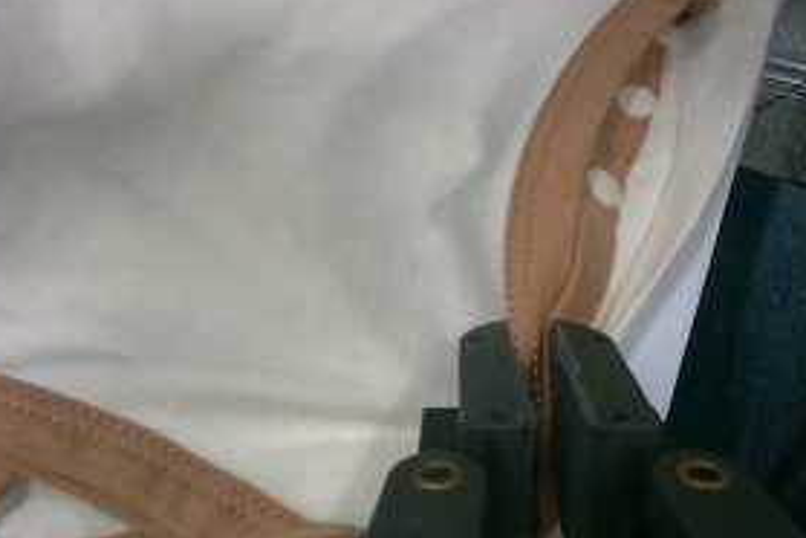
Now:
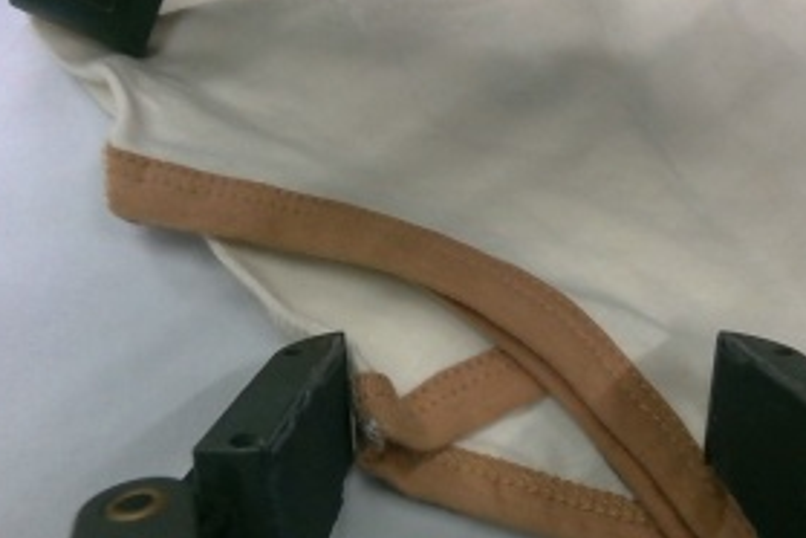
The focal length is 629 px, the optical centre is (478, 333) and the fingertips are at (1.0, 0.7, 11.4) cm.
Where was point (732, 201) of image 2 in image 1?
[197, 195]
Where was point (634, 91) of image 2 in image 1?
[78, 134]
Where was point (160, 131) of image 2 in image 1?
out of view
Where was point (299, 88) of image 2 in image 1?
out of view
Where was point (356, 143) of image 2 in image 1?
out of view
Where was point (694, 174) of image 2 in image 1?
[158, 186]
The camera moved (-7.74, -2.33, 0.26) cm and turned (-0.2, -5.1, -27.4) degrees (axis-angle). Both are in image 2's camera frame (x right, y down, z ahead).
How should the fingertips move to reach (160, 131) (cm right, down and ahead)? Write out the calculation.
Same point in image 1: out of view, so can't triangulate
Depth by eye ≈ 11.5 cm
Right of the camera = (x - centre x) × depth / focal length = (160 - 478) × 11.5 / 629 = -5.8 cm
Down from the camera = (y - centre y) × depth / focal length = (131 - 333) × 11.5 / 629 = -3.7 cm
From the fingertips = (right, down, depth) - fingertips = (-5.8, -3.7, 11.5) - (1.0, 0.7, 11.4) = (-6.8, -4.4, 0.1) cm
Would the fingertips close on that exact spot? no
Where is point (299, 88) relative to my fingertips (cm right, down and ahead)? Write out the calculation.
Same point in image 1: out of view, so can't triangulate
Depth by eye ≈ 13.7 cm
Right of the camera = (x - centre x) × depth / focal length = (299 - 478) × 13.7 / 629 = -3.9 cm
Down from the camera = (y - centre y) × depth / focal length = (88 - 333) × 13.7 / 629 = -5.3 cm
From the fingertips = (right, down, depth) - fingertips = (-3.9, -5.3, 13.7) - (1.0, 0.7, 11.4) = (-4.9, -6.0, 2.3) cm
Would the fingertips close on that exact spot? no
